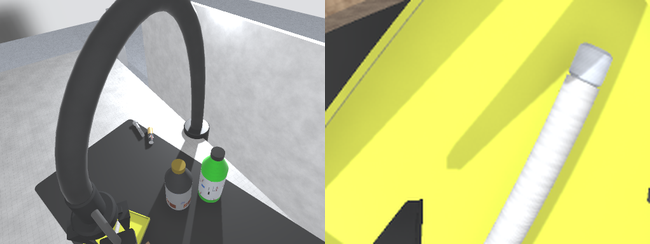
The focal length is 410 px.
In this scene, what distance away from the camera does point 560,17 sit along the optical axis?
111mm

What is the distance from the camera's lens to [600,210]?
0.128 m

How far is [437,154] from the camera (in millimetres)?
117

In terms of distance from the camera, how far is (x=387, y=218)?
0.121m

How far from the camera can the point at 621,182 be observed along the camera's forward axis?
0.126 meters

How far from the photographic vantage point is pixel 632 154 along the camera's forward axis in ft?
0.408

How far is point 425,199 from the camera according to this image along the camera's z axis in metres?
0.120

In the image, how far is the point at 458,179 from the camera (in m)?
0.120
